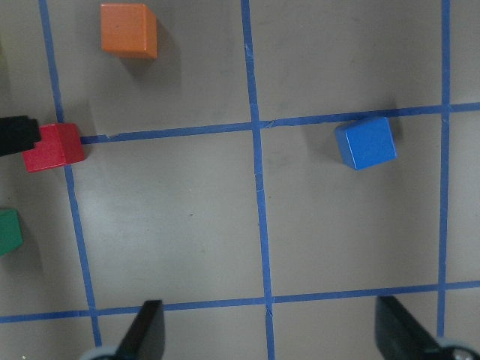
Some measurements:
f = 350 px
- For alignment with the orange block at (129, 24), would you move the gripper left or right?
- left
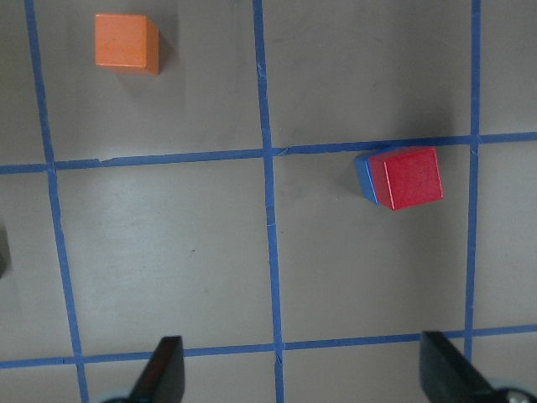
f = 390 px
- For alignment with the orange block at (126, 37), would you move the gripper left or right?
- left
